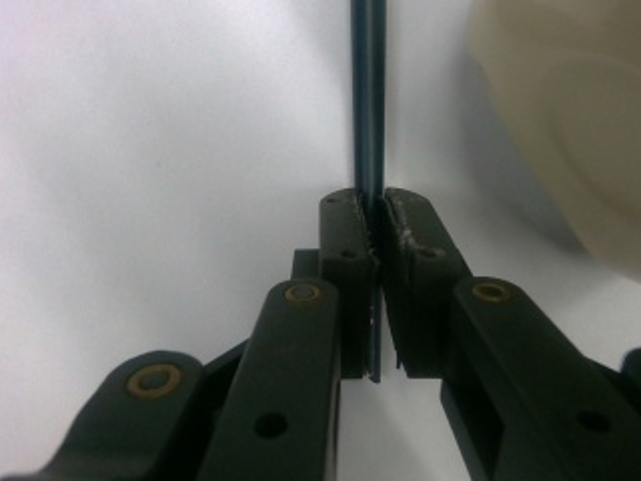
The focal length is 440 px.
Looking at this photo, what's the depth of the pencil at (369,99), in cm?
Around 10.3 centimetres
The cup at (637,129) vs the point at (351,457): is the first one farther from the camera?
No
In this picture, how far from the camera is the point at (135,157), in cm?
Around 10.9 centimetres
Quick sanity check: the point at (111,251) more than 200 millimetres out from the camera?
No
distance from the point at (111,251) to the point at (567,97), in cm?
Around 10.5 centimetres
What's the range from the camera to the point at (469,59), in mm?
Around 103 millimetres
